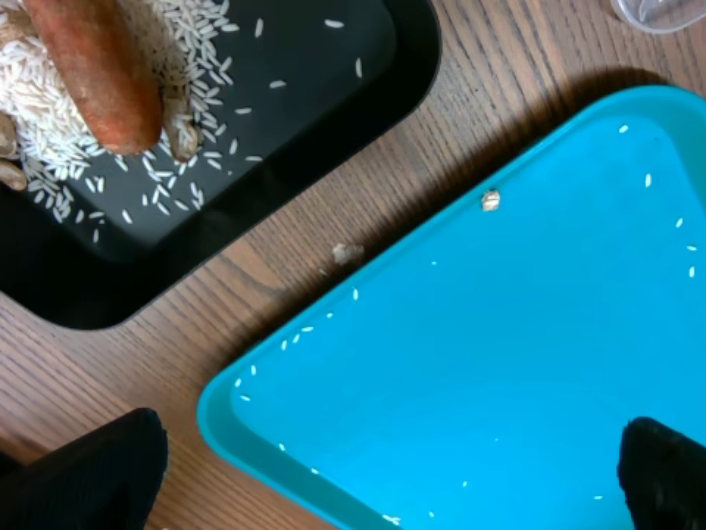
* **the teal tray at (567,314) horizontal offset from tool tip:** Right: 96 mm.
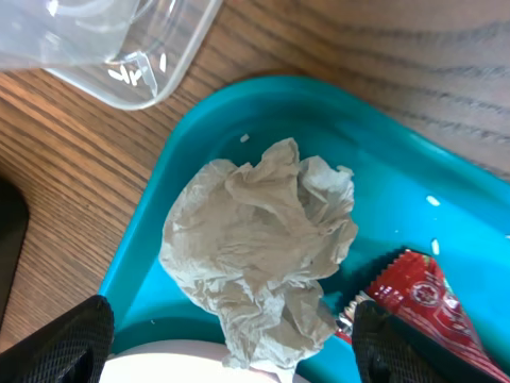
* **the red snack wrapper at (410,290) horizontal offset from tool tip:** Right: 67 mm.
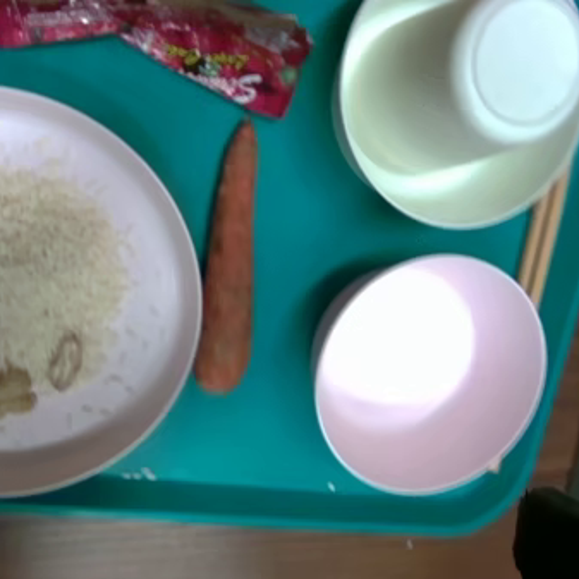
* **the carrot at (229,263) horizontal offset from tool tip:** Left: 10 mm.
